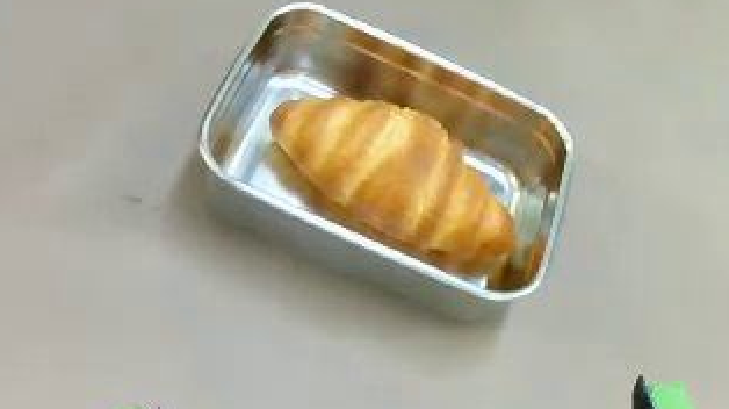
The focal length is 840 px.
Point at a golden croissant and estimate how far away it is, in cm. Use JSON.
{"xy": [379, 159], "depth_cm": 43.9}
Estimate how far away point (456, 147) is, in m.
0.47
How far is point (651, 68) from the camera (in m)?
0.60
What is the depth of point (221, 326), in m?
0.41
